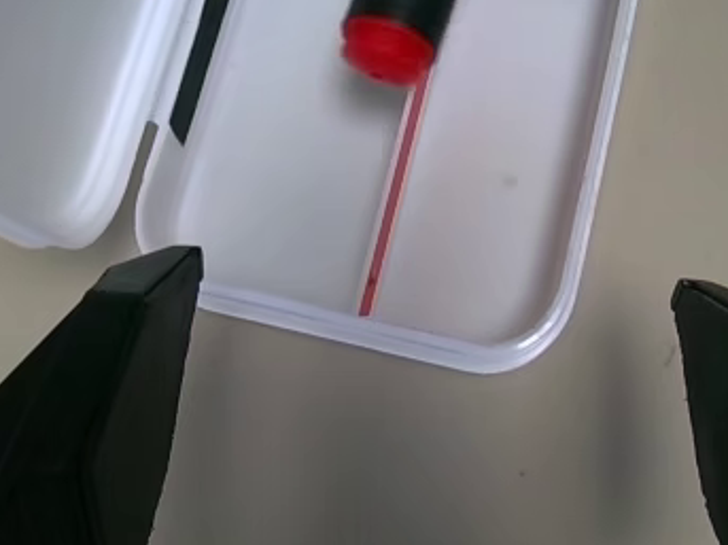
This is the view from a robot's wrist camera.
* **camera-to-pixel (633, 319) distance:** 160 mm
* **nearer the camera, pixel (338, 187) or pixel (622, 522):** pixel (622, 522)
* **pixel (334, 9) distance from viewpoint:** 183 mm
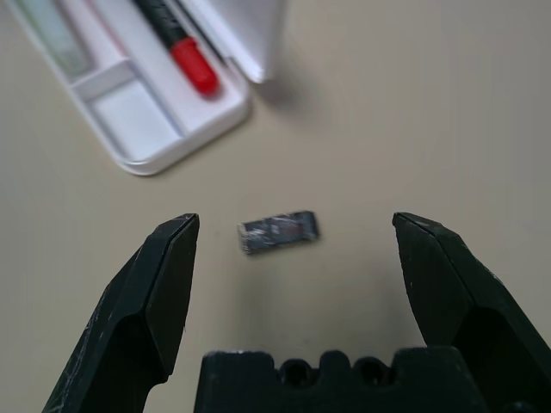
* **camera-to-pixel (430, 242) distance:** 100 mm
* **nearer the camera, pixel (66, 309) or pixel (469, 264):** pixel (469, 264)
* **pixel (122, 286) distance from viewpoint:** 81 mm
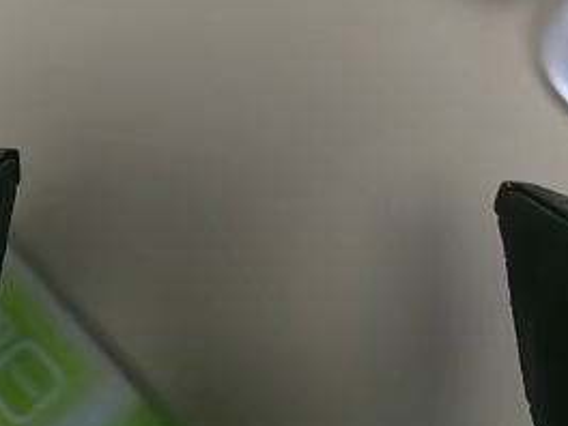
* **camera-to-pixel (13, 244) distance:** 165 mm
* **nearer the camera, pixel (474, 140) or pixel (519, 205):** pixel (519, 205)
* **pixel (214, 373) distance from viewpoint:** 159 mm
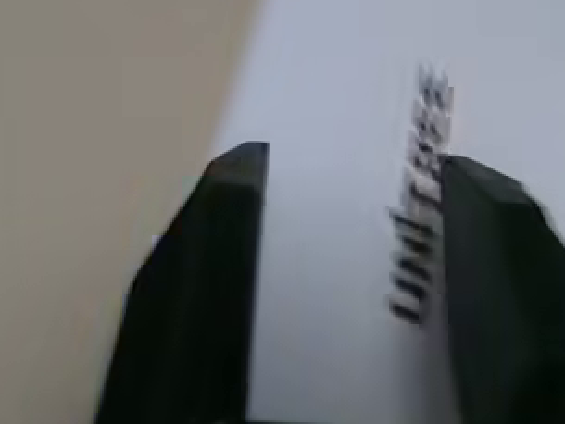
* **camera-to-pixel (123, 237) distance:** 191 mm
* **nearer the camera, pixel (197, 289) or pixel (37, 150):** pixel (197, 289)
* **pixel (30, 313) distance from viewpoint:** 184 mm
